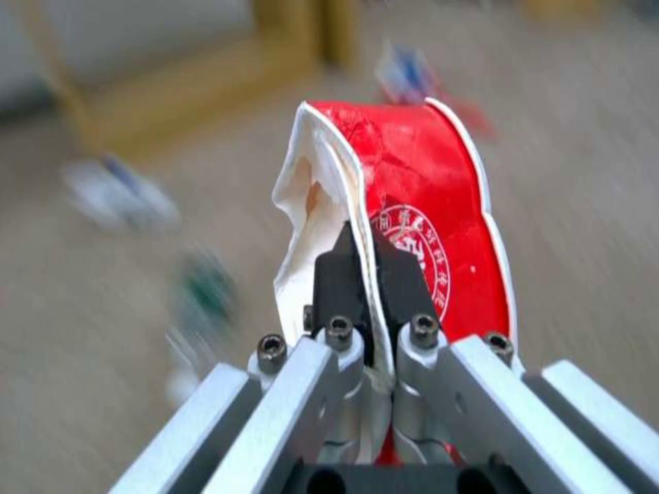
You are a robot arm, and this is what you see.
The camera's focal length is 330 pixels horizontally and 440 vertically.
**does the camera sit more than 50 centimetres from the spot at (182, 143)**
Yes.

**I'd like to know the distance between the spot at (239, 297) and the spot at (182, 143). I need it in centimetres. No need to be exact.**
45 centimetres.

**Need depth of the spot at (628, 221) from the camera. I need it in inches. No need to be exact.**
17 inches.

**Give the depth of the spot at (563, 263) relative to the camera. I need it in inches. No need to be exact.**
16 inches.

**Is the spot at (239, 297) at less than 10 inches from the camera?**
No.

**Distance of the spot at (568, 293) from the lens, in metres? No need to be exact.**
0.37 metres.

